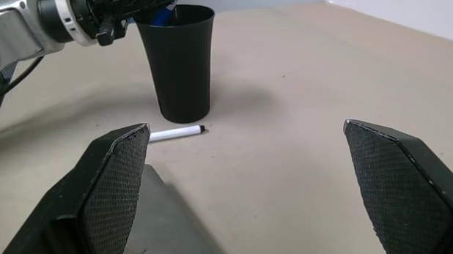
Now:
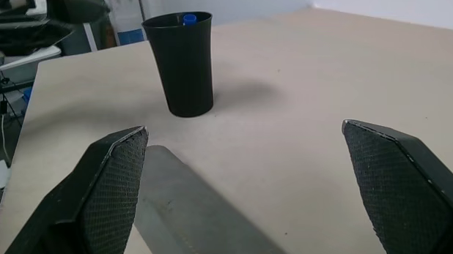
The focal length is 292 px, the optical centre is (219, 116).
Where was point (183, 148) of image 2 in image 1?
[171, 163]
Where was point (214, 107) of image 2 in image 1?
[210, 112]
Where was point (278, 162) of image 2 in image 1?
[274, 192]
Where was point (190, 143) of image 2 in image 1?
[179, 156]
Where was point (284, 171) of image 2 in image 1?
[279, 205]
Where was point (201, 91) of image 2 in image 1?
[197, 98]
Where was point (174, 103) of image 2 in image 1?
[167, 108]
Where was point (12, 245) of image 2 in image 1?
on the gripper
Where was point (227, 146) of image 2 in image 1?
[220, 164]
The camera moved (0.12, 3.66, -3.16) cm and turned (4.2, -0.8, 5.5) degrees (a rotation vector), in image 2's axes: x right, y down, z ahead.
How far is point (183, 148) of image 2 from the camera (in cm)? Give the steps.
Match in image 1: (171, 163)
Lens distortion: small
With the camera's turn undone = (171, 163) rotated by (-4.2, 0.8, -5.5) degrees = (180, 189)
Shift in y = 189 - 148 = 41 px
Pixels from centre = 189 - 116 = 73 px
Depth = (focal length · move down - pixels from centre · move ahead) / shift = (292 · 3.66 - 73 · (-3.16)) / 41 = (1068.72 - (-230.68)) / 41 = 1299.4 / 41 = 31.7 cm
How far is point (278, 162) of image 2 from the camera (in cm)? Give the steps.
Match in image 1: (274, 192)
Lens distortion: small
With the camera's turn undone = (274, 192) rotated by (-4.2, 0.8, -5.5) degrees = (288, 210)
Shift in y = 210 - 162 = 48 px
Pixels from centre = 210 - 116 = 94 px
Depth = (focal length · move down - pixels from centre · move ahead) / shift = (292 · 3.66 - 94 · (-3.16)) / 48 = (1068.72 - (-297.04)) / 48 = 1365.76 / 48 = 28.5 cm
